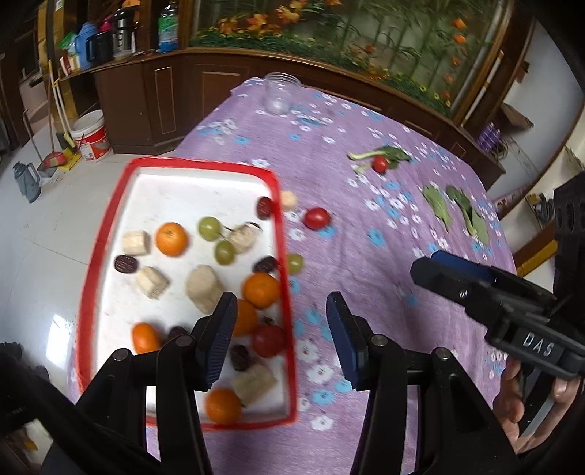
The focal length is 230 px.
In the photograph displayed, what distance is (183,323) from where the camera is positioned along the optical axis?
7.69 inches

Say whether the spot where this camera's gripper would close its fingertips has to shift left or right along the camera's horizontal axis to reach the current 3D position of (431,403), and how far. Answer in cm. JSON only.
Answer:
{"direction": "right", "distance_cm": 4.8}

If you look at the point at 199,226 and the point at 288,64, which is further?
the point at 288,64

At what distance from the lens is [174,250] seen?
21.4 cm

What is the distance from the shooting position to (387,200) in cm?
36.5

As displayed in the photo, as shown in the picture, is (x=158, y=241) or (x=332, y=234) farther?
(x=332, y=234)

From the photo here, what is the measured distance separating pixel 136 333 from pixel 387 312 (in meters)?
0.275

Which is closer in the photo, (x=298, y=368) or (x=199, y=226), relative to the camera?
(x=298, y=368)

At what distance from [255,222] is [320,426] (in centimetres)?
25.0

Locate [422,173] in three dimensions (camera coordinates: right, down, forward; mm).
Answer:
(347, -163, 460)

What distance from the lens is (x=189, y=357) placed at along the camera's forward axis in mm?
69

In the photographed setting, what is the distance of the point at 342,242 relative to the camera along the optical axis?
29.4 centimetres

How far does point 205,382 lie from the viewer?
0.063 meters

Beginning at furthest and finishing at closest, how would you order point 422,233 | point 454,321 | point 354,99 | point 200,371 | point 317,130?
1. point 354,99
2. point 317,130
3. point 422,233
4. point 454,321
5. point 200,371

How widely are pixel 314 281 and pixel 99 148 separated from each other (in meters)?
1.858

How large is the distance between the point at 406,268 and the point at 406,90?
133.3cm

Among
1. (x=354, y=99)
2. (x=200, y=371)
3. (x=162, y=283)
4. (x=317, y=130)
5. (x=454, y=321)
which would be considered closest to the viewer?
(x=200, y=371)

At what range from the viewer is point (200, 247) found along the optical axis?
24.1 centimetres

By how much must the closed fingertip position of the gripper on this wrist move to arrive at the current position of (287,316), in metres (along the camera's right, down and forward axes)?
(0.006, 0.039, 0.077)

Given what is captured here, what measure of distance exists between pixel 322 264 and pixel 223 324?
0.639ft

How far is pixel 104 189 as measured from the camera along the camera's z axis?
1138 millimetres

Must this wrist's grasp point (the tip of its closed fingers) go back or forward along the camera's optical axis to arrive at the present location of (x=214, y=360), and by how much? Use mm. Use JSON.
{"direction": "back", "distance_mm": 56}

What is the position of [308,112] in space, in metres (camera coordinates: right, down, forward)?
(0.067, -0.312, 0.489)

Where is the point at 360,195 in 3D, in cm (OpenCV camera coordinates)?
(13.2, -7.4, 35.5)

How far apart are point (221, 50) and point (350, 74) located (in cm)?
72.9

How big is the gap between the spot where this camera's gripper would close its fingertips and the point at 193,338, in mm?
63

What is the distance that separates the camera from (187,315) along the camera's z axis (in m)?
0.200
